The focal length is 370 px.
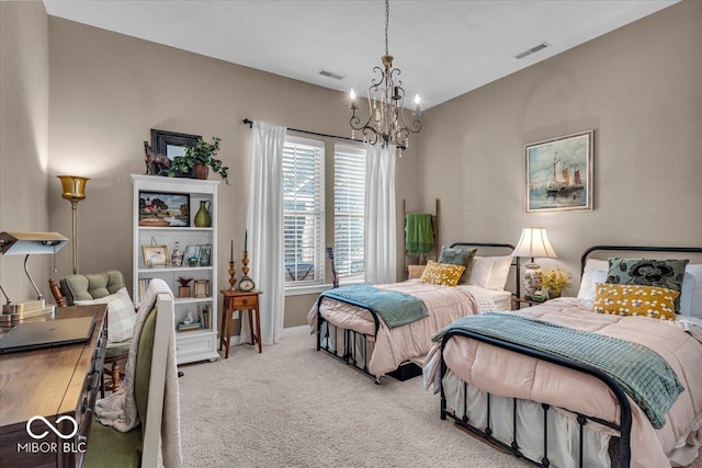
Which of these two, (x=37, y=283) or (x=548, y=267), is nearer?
(x=37, y=283)

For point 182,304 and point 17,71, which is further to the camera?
point 182,304

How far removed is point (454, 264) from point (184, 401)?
300 centimetres

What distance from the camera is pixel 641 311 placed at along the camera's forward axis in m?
2.63

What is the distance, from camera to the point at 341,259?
5.07 m

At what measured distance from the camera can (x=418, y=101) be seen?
284 cm

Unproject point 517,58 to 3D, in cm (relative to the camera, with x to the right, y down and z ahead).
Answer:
(181, -191, 407)

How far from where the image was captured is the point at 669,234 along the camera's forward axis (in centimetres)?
319

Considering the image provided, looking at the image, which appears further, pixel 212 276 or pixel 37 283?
pixel 212 276

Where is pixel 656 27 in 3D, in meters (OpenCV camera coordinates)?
(2.67, -1.80, 3.26)

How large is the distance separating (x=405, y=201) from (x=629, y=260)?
300 cm

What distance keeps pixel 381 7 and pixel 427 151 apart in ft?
9.06

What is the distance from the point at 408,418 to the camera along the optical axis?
102 inches

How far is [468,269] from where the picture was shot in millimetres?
4273

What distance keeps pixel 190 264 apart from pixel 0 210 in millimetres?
1912

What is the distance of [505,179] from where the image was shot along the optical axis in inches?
179

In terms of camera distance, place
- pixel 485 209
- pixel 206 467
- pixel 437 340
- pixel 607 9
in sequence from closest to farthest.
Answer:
pixel 206 467, pixel 437 340, pixel 607 9, pixel 485 209

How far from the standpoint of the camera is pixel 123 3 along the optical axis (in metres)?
3.10

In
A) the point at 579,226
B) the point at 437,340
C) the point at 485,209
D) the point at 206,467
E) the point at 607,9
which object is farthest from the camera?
the point at 485,209

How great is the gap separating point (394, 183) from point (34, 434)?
491cm

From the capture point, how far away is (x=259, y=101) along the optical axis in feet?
14.4

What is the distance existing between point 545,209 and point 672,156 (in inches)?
46.0

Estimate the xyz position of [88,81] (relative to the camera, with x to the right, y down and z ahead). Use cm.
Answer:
(-241, -140, 343)
